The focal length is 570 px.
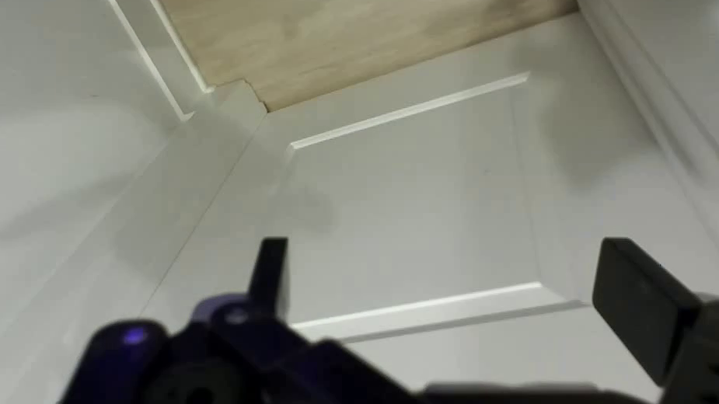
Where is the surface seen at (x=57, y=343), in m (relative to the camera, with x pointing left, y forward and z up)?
(0.393, 0.728, -0.185)

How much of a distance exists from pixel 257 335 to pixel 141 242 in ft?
2.963

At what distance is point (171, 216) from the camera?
103.1cm

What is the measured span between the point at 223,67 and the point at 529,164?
2.999 ft

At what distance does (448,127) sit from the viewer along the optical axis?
3.334 ft

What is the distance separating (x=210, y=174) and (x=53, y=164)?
1.014 ft

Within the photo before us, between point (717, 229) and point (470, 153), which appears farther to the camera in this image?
point (470, 153)

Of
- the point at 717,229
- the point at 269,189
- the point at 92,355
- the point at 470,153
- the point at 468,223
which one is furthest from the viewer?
the point at 269,189

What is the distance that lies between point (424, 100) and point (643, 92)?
46.9 centimetres

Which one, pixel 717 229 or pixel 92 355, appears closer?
pixel 92 355

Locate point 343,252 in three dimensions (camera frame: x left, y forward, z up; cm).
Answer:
(2.4, 81.5, -7.3)

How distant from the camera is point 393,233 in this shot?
810mm

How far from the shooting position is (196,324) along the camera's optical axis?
118 mm

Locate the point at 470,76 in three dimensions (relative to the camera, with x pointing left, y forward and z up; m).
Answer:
(-0.225, 1.168, 0.256)

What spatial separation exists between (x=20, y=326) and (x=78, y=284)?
9.1cm

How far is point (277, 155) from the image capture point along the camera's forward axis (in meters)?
1.214

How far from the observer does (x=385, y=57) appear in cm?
136.9

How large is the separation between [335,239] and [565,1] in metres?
0.782

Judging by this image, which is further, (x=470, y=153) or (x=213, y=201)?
(x=213, y=201)

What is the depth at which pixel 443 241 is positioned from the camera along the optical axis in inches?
29.71

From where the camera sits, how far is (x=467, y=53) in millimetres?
1285

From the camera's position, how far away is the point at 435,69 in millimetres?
1273

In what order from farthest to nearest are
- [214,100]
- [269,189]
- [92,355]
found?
[214,100]
[269,189]
[92,355]
